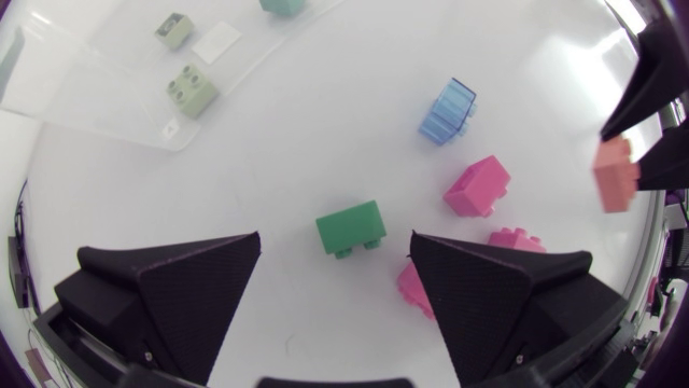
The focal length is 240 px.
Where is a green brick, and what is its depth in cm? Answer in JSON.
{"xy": [351, 227], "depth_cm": 11.8}
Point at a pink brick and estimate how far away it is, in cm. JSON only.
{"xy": [412, 290], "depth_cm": 11.1}
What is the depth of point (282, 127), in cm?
16.1
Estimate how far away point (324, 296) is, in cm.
14.2
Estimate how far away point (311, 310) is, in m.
0.140
